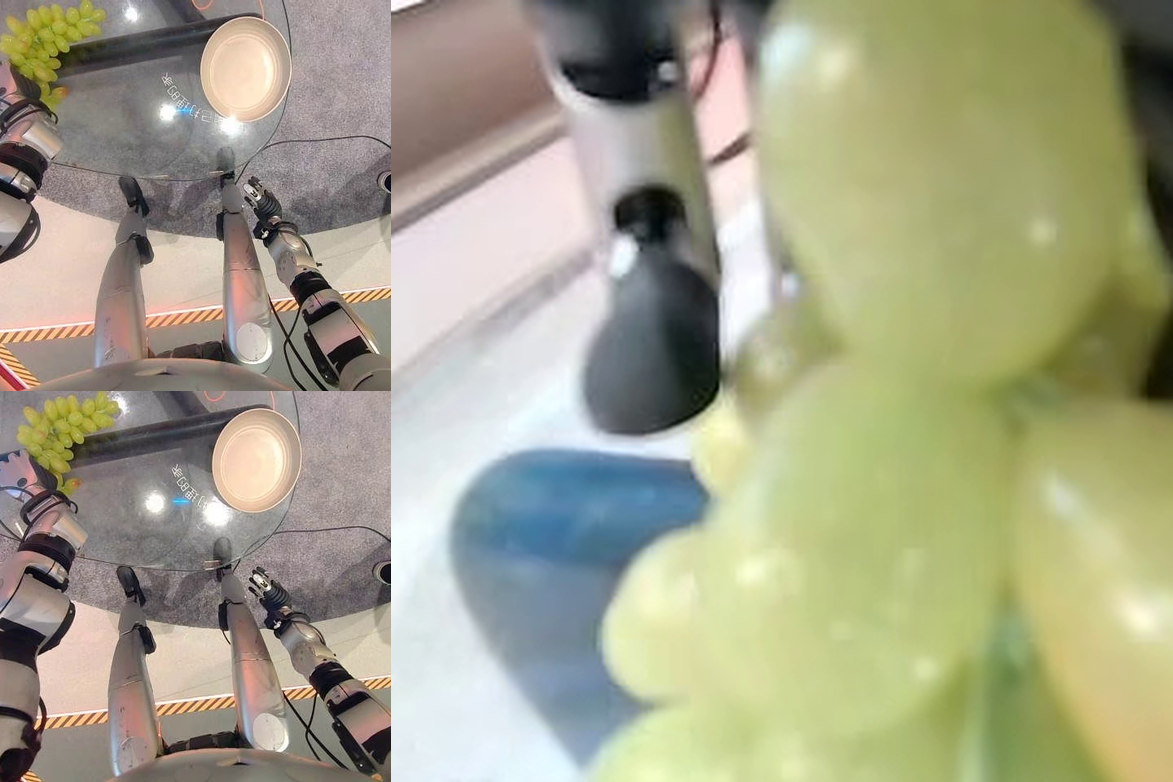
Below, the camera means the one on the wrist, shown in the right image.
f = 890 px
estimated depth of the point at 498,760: 19.9 centimetres
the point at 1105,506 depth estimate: 5.9 centimetres
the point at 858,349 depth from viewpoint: 7.0 centimetres
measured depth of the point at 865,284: 6.4 centimetres
